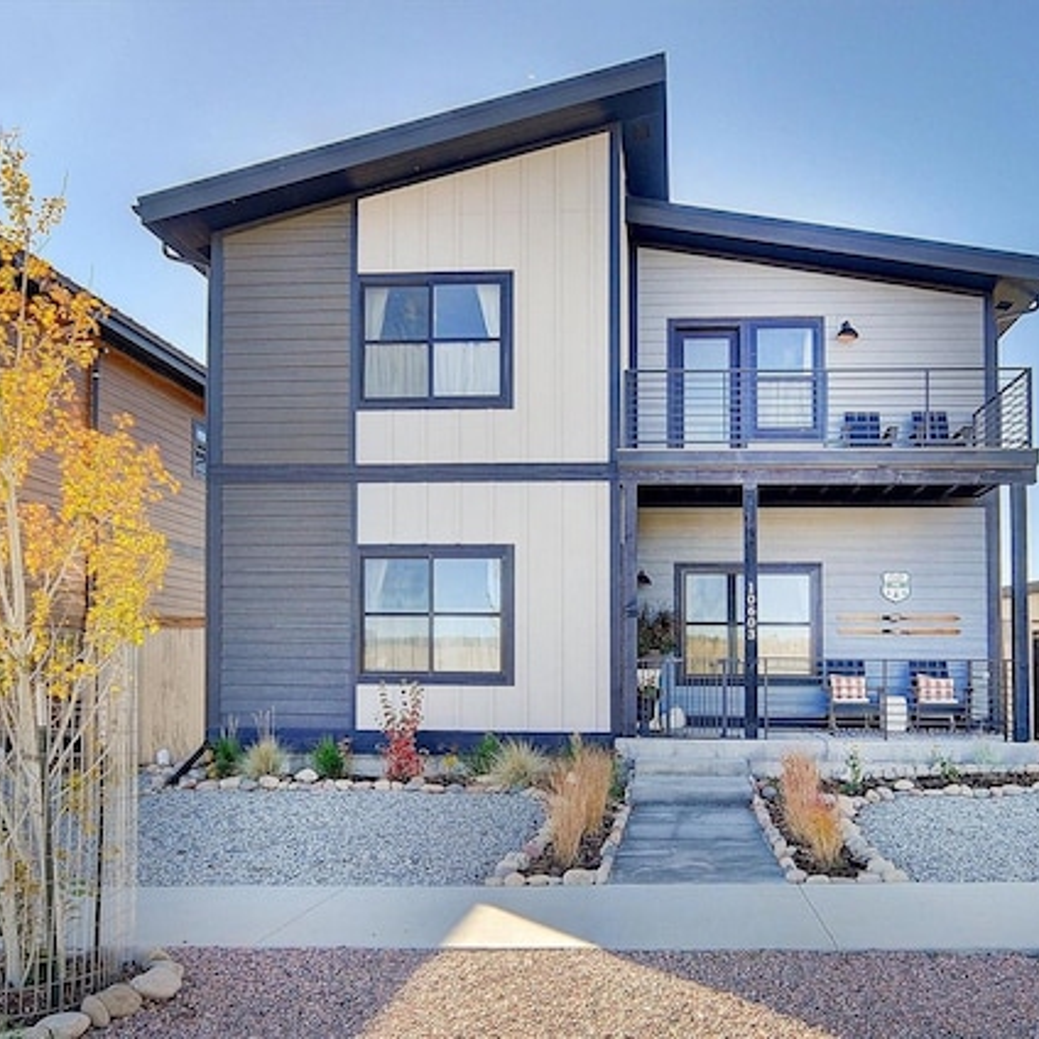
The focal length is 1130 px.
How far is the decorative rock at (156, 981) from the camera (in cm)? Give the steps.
Edge pixels: (130, 981), (183, 980)
Actual size ≈ 24.2 cm
Size in pixels = √((183 - 130)² + (981 - 980)²) = 53 px
Distance = focal length × actual size / size in pixels = 1130 × 24.2 / 53 = 516.0 cm
